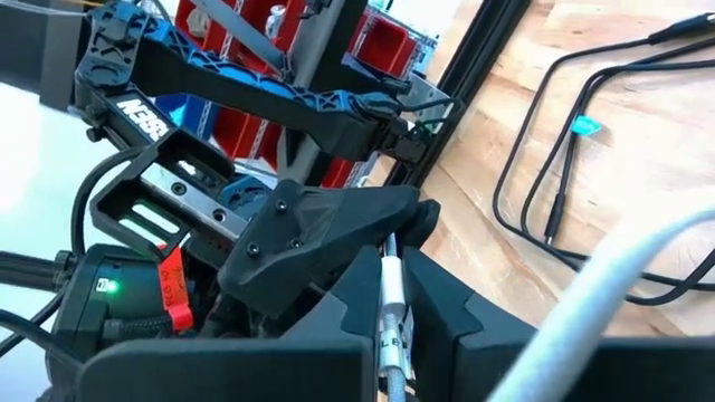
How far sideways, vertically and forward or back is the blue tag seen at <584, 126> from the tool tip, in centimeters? right 17.2, up 1.0 and forward 19.8
